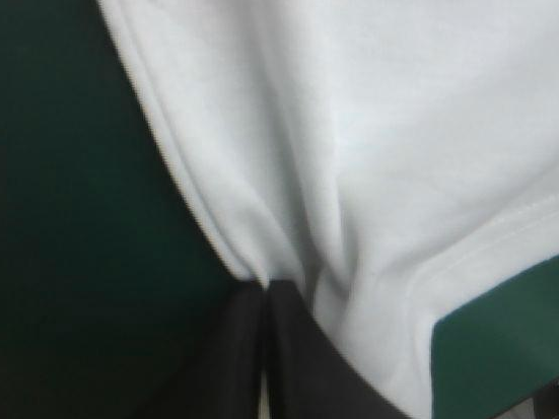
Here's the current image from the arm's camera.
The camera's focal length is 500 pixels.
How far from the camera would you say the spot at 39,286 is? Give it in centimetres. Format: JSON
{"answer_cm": 10.3}

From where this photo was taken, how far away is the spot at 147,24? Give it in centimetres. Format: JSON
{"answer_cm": 9.3}

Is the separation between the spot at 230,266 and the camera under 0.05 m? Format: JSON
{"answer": false}

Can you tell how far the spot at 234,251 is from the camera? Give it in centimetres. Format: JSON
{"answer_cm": 11.6}

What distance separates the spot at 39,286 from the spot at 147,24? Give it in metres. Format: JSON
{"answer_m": 0.057}

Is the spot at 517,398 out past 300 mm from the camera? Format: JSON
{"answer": false}

